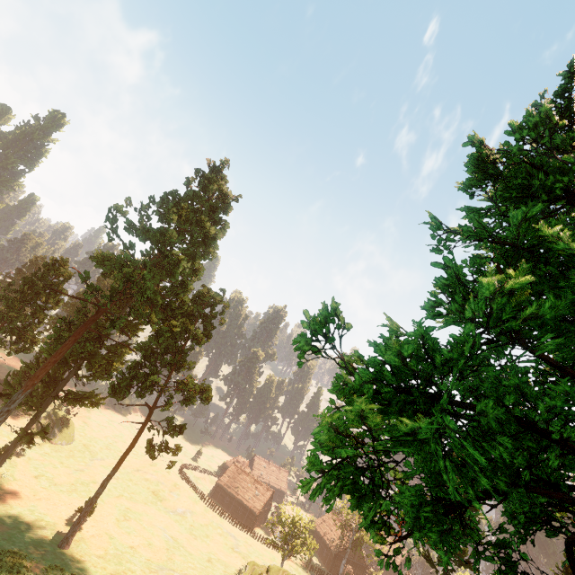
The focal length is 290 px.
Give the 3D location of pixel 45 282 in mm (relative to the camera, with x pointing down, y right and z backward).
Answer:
(-684, -33503, -39781)

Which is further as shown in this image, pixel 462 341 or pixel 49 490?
pixel 49 490

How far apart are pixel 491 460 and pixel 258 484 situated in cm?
7982

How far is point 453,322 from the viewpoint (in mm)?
5184

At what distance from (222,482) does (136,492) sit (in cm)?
2485

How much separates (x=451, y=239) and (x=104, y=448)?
75.4 m

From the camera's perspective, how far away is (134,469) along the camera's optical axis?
56.6 metres

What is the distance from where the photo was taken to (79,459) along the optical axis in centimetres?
5062

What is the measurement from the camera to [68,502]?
123ft

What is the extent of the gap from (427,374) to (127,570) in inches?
1675

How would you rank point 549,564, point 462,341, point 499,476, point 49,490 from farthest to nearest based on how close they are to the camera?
1. point 549,564
2. point 49,490
3. point 499,476
4. point 462,341

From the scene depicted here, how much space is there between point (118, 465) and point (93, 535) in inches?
425

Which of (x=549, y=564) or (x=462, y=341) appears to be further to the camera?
(x=549, y=564)

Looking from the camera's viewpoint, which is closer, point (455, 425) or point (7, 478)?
point (455, 425)

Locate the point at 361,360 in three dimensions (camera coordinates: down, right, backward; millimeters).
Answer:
(1191, 1205, -4676)

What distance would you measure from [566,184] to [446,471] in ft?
20.1

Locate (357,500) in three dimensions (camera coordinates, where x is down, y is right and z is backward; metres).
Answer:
(3.53, 1.15, -4.75)

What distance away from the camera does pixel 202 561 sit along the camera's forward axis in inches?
1572

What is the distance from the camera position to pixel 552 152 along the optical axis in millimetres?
5305

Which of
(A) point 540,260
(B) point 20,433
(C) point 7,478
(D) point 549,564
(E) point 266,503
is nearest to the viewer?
(A) point 540,260

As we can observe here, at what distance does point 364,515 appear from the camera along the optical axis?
545 cm

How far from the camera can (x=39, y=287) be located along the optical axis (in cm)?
3719

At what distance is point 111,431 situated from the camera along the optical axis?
6875 cm
